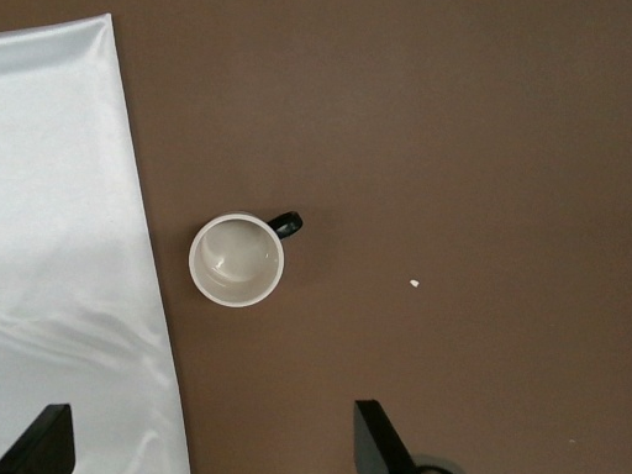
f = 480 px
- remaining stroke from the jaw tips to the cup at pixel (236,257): 40.2 cm
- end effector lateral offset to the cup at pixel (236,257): 0.3 cm right
